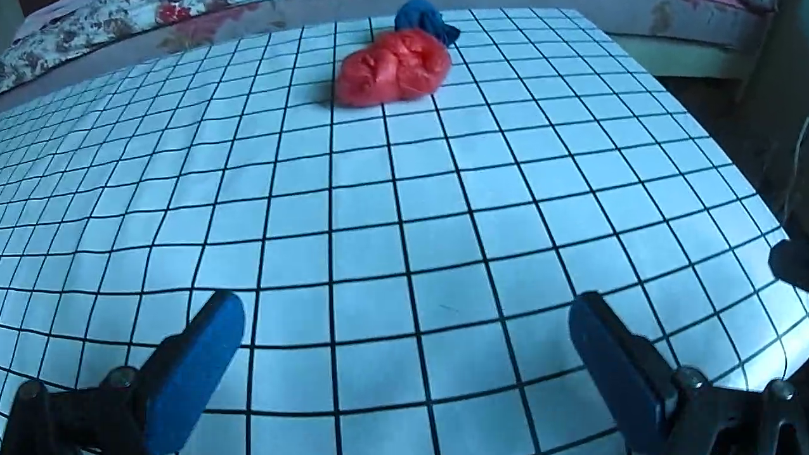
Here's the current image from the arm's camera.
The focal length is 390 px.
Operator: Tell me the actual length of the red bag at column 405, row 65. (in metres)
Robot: That's around 0.096 m.
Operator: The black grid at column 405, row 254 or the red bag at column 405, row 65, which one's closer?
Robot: The black grid, by the look of it.
